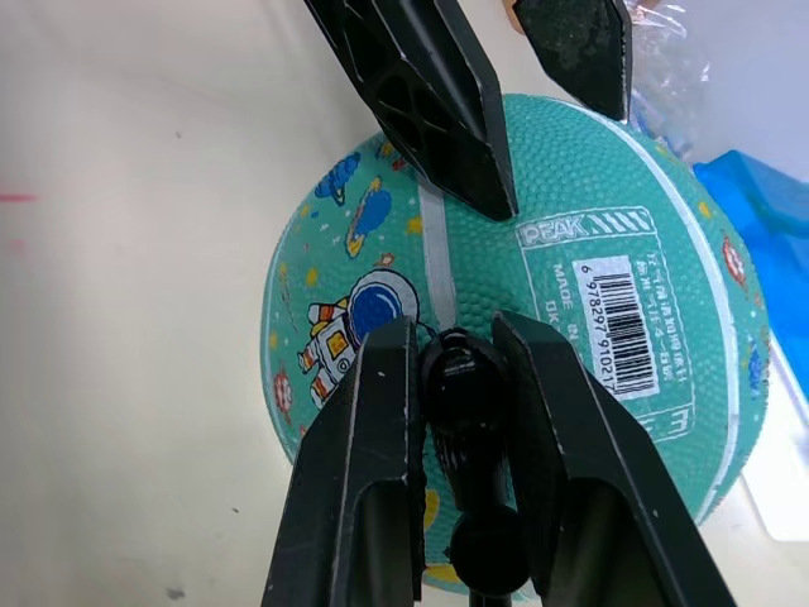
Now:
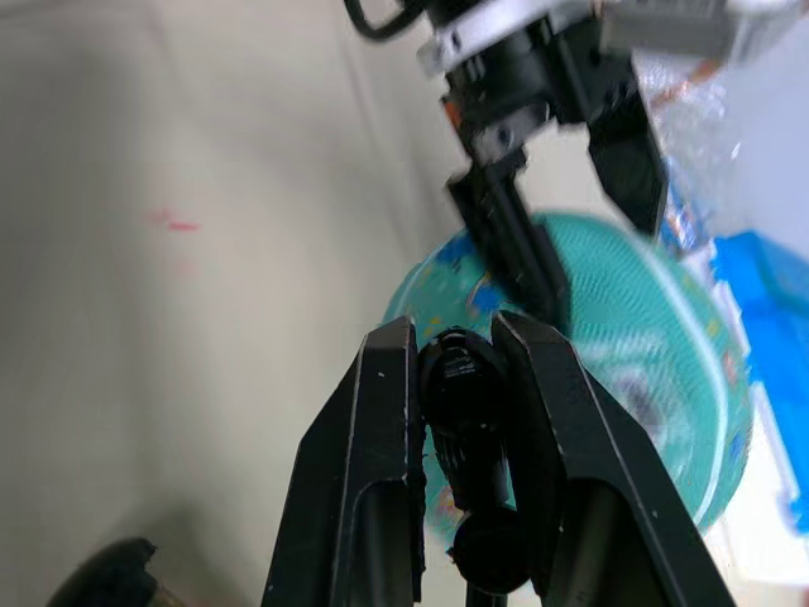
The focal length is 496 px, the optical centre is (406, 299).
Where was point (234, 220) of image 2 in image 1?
[93, 186]
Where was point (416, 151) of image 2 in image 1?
[333, 98]
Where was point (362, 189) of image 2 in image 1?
[266, 142]
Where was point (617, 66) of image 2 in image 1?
out of view
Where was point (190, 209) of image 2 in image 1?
[27, 175]
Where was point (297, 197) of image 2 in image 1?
[180, 155]
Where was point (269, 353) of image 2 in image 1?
[149, 342]
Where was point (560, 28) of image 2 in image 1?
out of view
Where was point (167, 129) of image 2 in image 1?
out of view
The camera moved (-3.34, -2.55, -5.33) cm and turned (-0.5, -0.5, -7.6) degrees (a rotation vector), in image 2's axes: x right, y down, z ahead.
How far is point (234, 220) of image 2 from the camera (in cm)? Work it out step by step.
Same point in image 1: (93, 186)
Lens distortion: small
Without the rotation = (93, 186) rotated by (0.5, 0.5, 7.6) degrees = (116, 142)
Parallax in x = 116 - 234 = -118 px
Pixels from centre = 116 - 406 = -290 px
Depth = (focal length * move right - pixels from centre * move ahead) / parallax = (496 * (-3.34) - (-290) * (-5.33)) / (-118) = (-1656.64 - 1545.7) / (-118) = -3202.34 / (-118) = 27.1 cm
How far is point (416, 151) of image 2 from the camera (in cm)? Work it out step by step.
Same point in image 1: (333, 98)
Lens distortion: small
Without the rotation = (333, 98) rotated by (0.5, 0.5, 7.6) degrees = (365, 86)
Parallax in y = 86 - 151 = -65 px
Pixels from centre = 86 - 299 = -213 px
Depth = (focal length * move down - pixels from centre * move ahead) / parallax = (496 * (-2.55) - (-213) * (-5.33)) / (-65) = (-1264.8 - 1135.29) / (-65) = -2400.09 / (-65) = 36.9 cm
